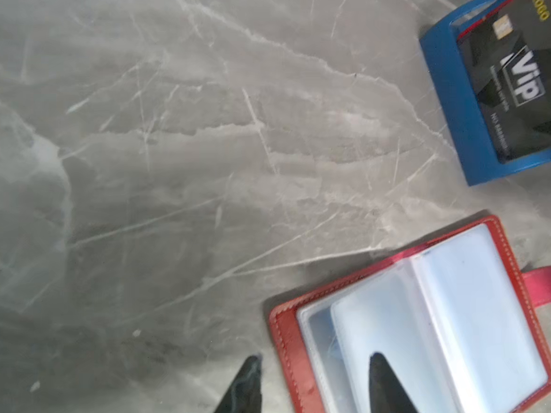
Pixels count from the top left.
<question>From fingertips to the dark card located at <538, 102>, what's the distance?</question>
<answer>19 centimeters away.</answer>
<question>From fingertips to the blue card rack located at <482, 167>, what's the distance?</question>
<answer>16 centimeters away.</answer>
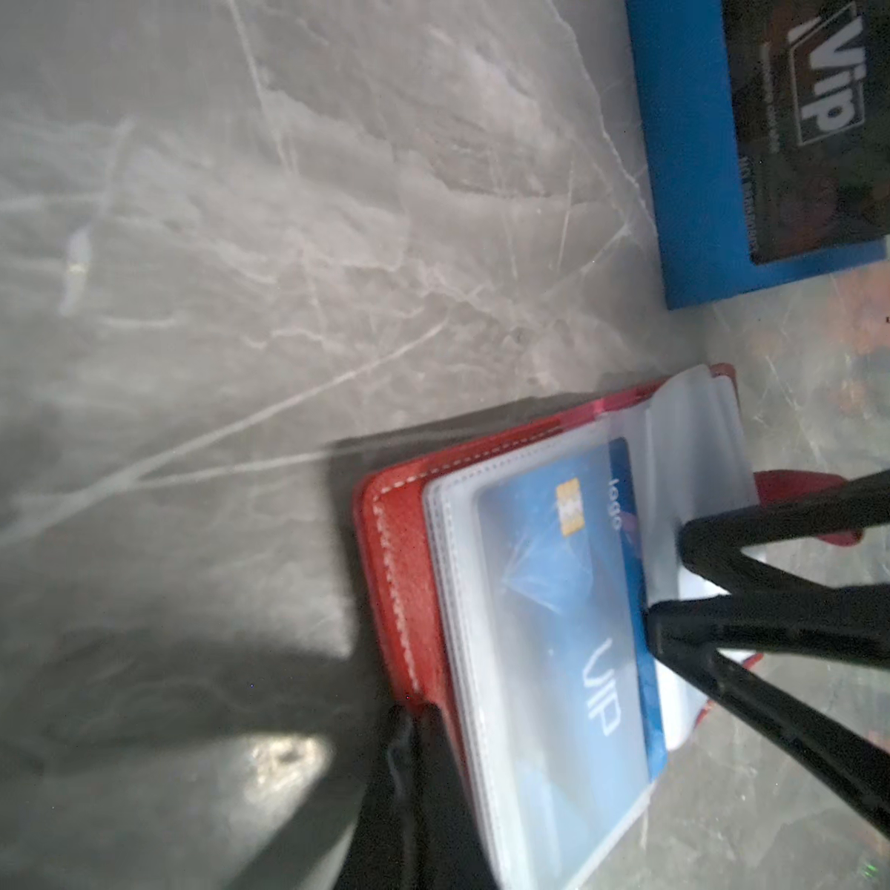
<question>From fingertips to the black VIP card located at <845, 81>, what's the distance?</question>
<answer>19 centimeters away.</answer>
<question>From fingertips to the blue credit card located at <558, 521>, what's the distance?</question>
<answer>5 centimeters away.</answer>
